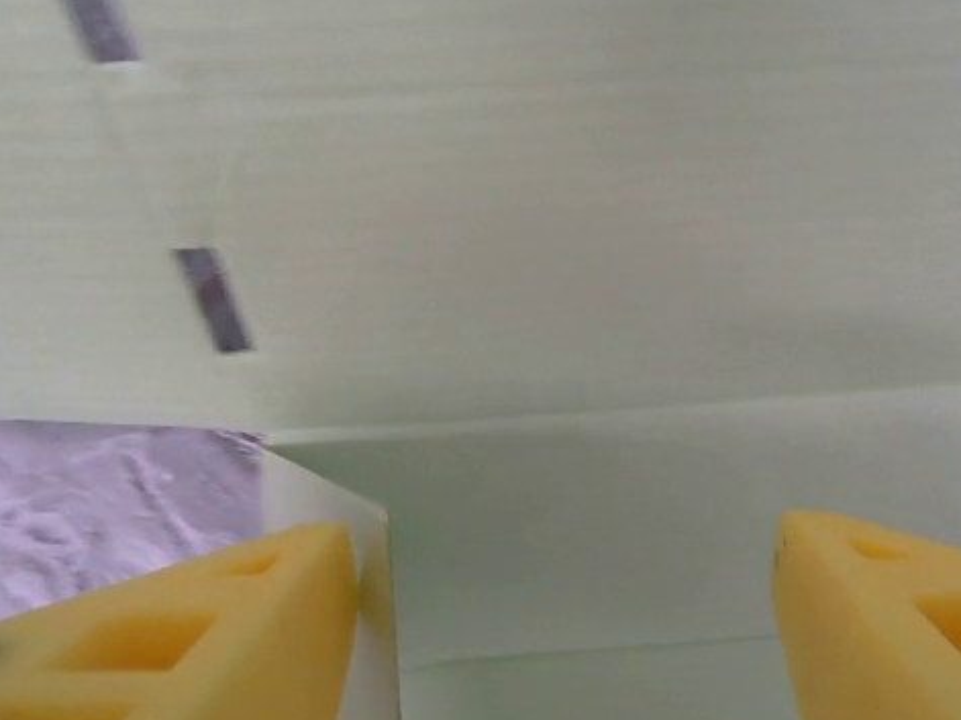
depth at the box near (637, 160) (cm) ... 10
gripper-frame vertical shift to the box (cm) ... up 4
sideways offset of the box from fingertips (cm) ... right 1
